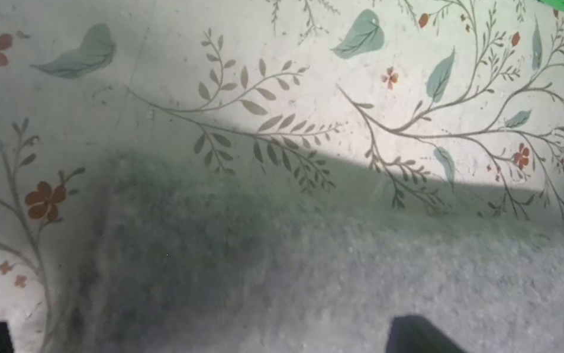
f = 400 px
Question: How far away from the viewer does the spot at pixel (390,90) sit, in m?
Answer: It's roughly 0.211 m from the lens.

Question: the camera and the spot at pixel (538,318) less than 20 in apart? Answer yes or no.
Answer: Yes

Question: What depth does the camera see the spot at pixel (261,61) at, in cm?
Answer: The spot at pixel (261,61) sits about 16.4 cm away.

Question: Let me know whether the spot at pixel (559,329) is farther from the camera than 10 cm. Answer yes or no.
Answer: Yes

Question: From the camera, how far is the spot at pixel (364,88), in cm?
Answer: Depth: 20.0 cm.

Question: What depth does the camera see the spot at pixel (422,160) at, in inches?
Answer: Close to 9.1 in.

